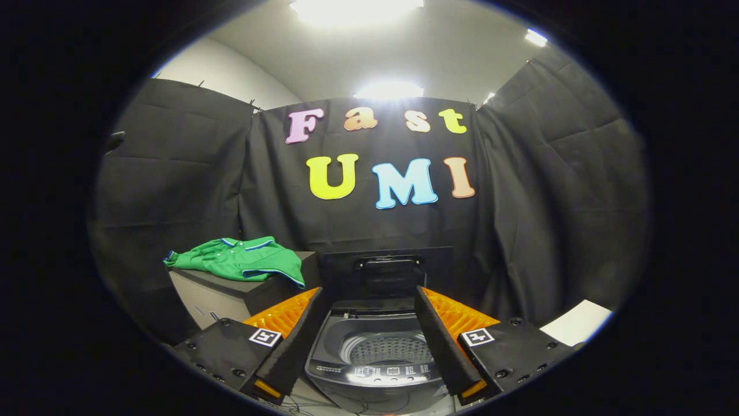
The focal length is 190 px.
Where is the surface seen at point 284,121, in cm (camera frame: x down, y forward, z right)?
(-80.6, 112.2, -67.4)

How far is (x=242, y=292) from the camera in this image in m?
0.229

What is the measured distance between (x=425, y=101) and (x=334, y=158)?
3.011 feet

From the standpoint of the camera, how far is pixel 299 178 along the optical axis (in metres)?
1.093

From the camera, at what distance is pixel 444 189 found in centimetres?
106.2

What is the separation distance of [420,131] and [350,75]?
1985 mm

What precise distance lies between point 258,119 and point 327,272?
55.30 inches

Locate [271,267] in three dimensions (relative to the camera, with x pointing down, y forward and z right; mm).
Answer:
(119, 330, -211)

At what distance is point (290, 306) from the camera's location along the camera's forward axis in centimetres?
10.9

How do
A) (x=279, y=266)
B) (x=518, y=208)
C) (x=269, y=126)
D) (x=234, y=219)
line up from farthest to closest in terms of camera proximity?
(x=269, y=126)
(x=234, y=219)
(x=518, y=208)
(x=279, y=266)

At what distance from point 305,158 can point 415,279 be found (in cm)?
105.7

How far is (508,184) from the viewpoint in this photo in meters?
0.882

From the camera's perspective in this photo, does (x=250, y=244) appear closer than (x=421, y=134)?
Yes

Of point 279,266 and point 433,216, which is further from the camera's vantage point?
point 433,216

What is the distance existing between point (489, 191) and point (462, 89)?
2393 millimetres

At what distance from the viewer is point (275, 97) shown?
170.6 cm

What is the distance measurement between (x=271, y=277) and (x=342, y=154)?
3.300 feet

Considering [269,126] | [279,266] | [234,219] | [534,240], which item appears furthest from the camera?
[269,126]

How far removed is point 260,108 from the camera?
1.134m

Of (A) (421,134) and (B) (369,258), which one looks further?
(A) (421,134)

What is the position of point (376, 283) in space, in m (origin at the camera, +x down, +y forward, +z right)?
(0.213, 0.494, 0.005)

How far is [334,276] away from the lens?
0.504 meters

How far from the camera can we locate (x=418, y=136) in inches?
44.24
